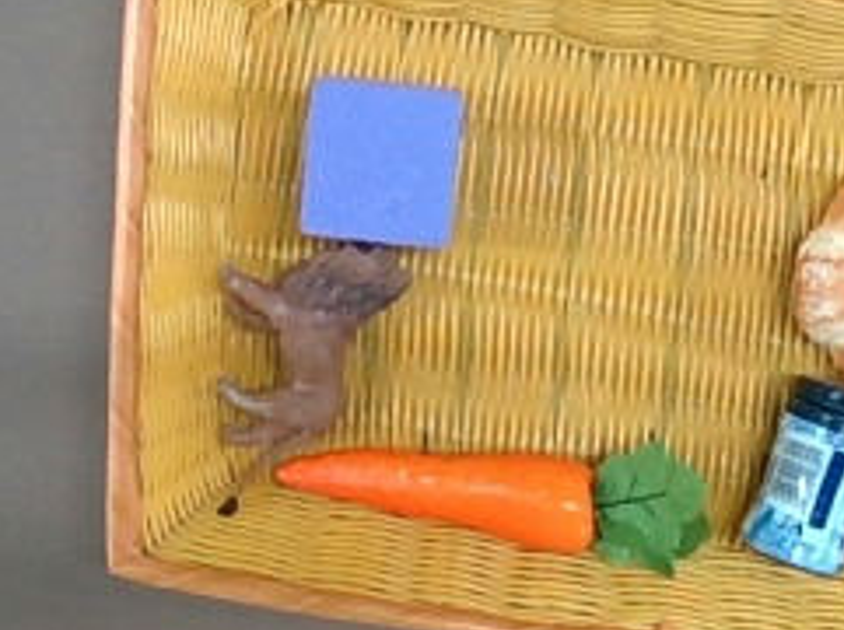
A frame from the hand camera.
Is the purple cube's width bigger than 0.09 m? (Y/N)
N

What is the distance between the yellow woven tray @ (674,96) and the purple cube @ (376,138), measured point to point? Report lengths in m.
About 0.137 m

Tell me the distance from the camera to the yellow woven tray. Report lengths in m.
About 0.582 m

